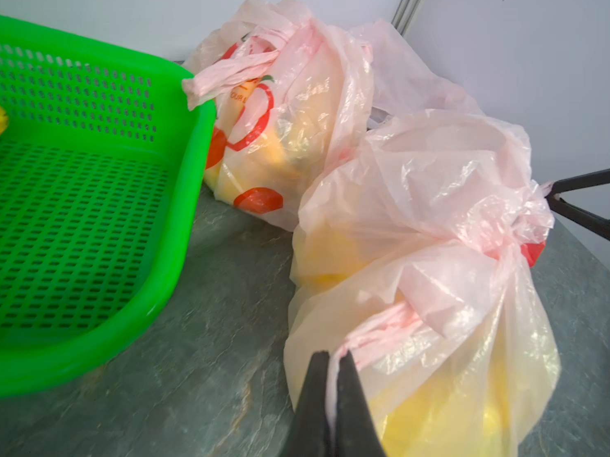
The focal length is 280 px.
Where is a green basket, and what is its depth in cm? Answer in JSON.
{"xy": [55, 253], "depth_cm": 23.7}
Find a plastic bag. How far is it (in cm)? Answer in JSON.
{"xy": [282, 68], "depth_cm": 26.9}
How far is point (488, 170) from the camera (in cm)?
16.1
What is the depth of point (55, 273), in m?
0.229
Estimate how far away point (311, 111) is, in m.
0.270
